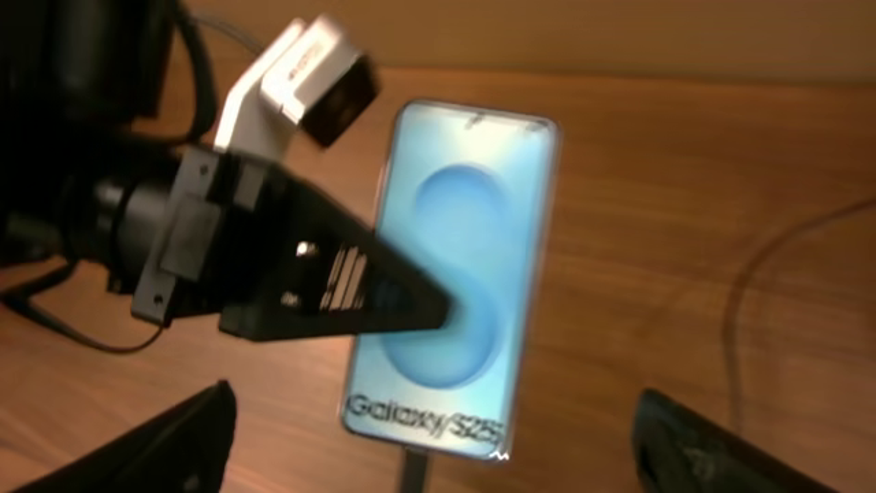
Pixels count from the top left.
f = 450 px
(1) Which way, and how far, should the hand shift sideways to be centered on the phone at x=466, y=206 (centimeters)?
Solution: 1.3 right
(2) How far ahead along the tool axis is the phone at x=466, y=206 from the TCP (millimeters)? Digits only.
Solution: 100
